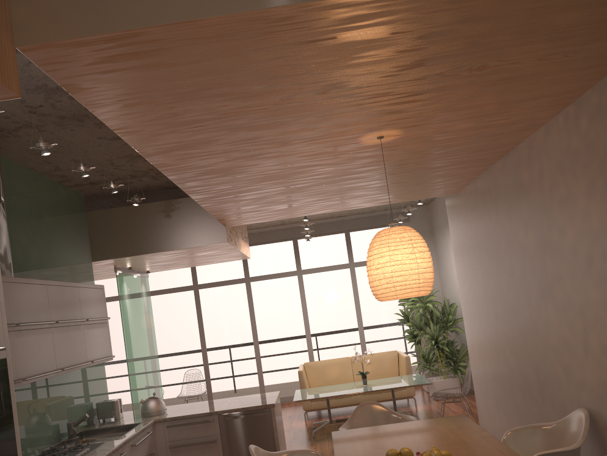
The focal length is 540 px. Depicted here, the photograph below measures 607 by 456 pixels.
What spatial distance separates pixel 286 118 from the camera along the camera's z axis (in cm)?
292

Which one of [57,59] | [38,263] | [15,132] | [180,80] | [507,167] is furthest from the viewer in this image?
[38,263]

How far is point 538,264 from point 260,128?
7.94 feet

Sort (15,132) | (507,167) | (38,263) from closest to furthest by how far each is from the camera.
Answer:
(15,132), (507,167), (38,263)

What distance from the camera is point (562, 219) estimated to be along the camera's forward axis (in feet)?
12.0

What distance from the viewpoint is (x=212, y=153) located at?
131 inches

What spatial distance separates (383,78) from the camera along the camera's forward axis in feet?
8.48

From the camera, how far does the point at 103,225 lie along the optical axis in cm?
612

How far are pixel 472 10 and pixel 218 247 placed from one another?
4.67 meters

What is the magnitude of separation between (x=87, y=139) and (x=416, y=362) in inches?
267

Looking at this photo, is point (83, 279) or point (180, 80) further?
point (83, 279)

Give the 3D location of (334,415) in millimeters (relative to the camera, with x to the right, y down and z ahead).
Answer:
(490, 2977, 8322)

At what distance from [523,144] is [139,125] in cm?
285

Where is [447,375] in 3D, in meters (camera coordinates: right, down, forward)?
(2.51, 2.56, 9.23)

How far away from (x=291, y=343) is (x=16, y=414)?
297 inches

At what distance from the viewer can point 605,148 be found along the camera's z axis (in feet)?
10.1

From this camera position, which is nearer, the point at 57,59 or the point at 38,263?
the point at 57,59

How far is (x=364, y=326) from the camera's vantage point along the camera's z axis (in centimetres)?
1023

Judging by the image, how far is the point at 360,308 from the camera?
33.7 ft

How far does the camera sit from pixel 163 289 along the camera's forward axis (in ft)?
34.2

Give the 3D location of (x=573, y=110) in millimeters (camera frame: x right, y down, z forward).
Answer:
(1634, -704, 3368)

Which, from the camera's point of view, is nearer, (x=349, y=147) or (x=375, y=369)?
(x=349, y=147)

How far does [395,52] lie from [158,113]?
1115 millimetres
